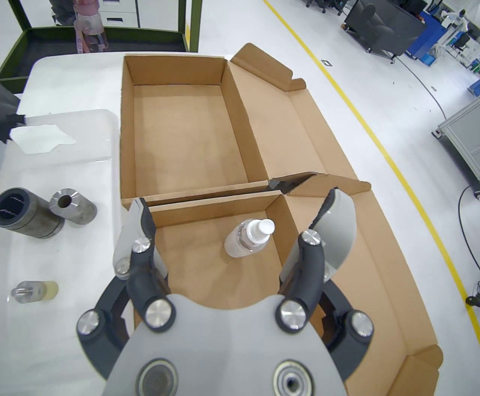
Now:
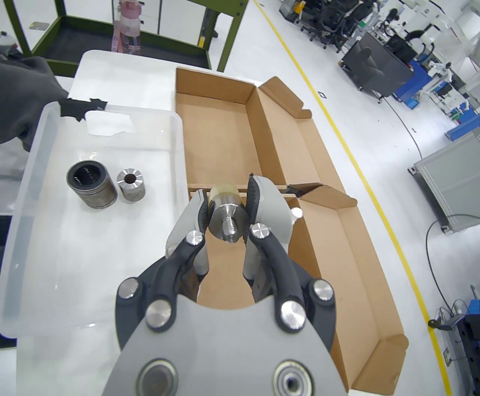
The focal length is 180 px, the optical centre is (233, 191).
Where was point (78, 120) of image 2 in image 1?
[4, 141]
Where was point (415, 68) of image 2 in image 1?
[426, 19]
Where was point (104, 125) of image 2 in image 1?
[35, 141]
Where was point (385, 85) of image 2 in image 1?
[396, 42]
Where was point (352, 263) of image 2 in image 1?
[369, 264]
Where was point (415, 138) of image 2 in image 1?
[436, 97]
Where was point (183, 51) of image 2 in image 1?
[160, 40]
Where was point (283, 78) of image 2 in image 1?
[280, 52]
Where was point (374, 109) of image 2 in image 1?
[388, 70]
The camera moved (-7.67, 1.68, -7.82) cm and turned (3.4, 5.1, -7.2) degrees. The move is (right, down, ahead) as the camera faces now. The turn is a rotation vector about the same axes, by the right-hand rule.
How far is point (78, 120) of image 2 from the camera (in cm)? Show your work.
Match in image 1: (4, 141)
Lens distortion: too large to triangulate
Depth ≈ 27.6 cm
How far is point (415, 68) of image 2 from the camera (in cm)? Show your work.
Match in image 1: (426, 19)
Lens distortion: too large to triangulate
Depth ≈ 281.8 cm
